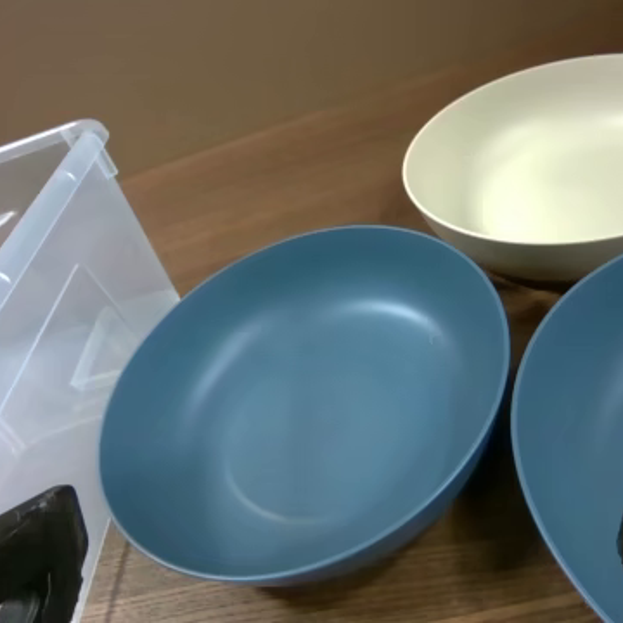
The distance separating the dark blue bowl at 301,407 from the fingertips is 0.214 meters.
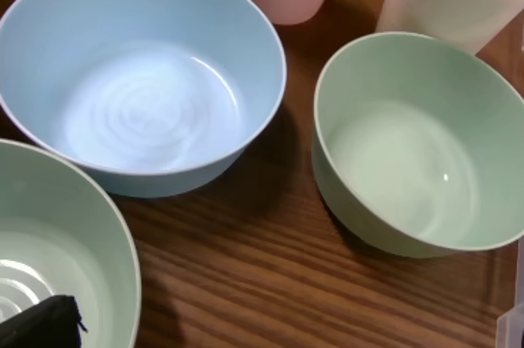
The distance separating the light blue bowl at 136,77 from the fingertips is 0.188 meters.
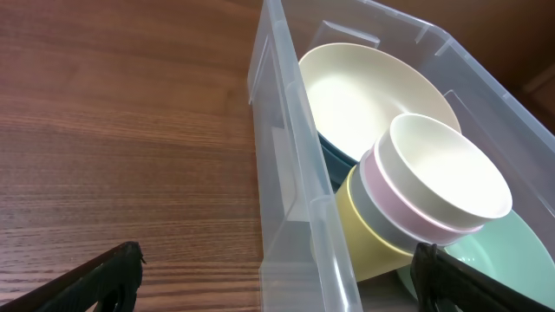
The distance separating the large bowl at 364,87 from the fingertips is 0.331 meters.
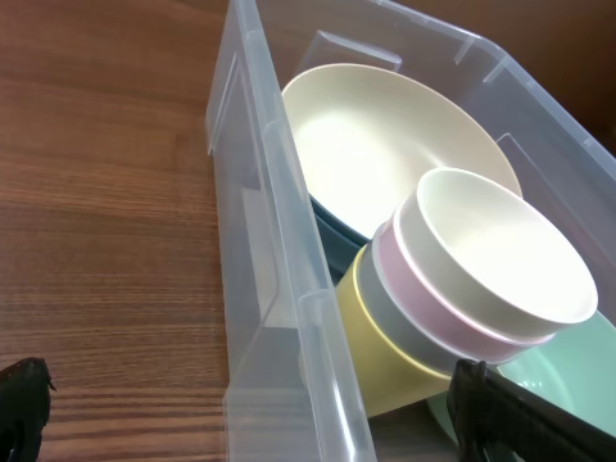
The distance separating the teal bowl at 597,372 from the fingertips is 0.269 meters.
